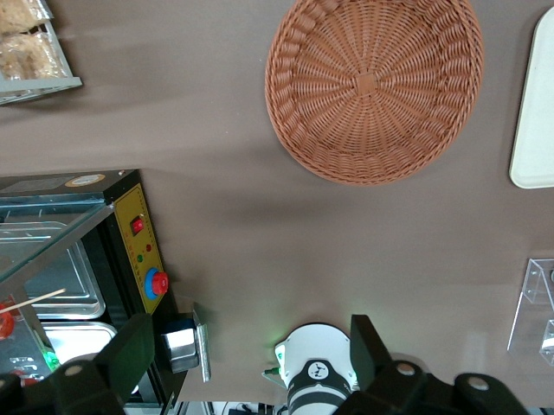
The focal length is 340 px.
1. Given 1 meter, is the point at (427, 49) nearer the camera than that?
Yes
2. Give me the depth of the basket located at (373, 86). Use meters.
0.498 meters
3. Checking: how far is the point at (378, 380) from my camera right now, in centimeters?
10.0 centimeters
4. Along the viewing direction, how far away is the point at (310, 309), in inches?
27.6 inches
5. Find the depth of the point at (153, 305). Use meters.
0.626 meters
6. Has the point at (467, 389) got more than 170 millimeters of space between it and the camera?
No
